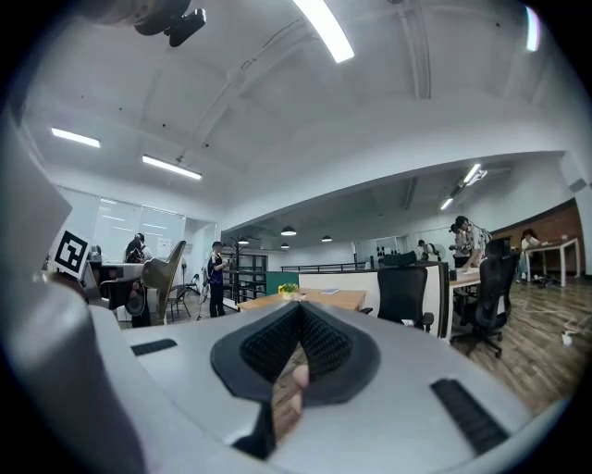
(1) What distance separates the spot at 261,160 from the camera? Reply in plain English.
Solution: The spot at 261,160 is at a depth of 316 cm.
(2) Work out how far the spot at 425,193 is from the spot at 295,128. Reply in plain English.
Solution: The real-world distance between the spot at 425,193 and the spot at 295,128 is approximately 496 cm.
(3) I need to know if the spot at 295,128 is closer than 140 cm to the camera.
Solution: Nope
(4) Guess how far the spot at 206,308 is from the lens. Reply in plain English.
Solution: Relative to the camera, the spot at 206,308 sits at a depth of 280 cm.
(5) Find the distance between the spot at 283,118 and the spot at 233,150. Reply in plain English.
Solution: The spot at 283,118 and the spot at 233,150 are 143 cm apart.
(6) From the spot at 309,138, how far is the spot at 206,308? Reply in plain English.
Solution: The spot at 309,138 and the spot at 206,308 sit about 444 cm from each other.
